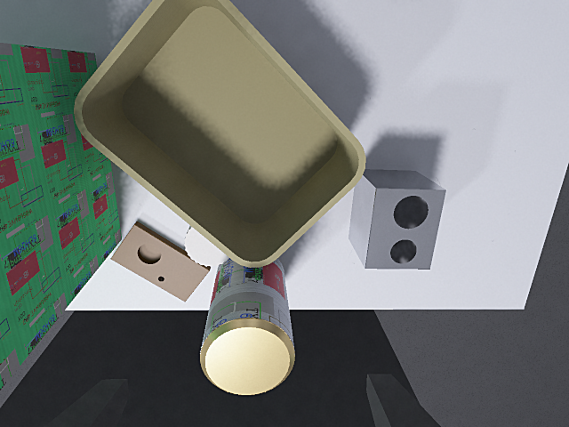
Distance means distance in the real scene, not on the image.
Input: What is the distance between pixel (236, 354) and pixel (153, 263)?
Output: 0.14 m.
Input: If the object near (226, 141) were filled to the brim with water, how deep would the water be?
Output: 0.08 m.
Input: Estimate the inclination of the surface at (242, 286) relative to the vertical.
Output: 0°.
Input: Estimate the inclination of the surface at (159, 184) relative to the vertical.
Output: 0°.
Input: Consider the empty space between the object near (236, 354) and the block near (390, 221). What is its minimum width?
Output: 0.07 m.
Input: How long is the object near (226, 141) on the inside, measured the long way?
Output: 0.16 m.
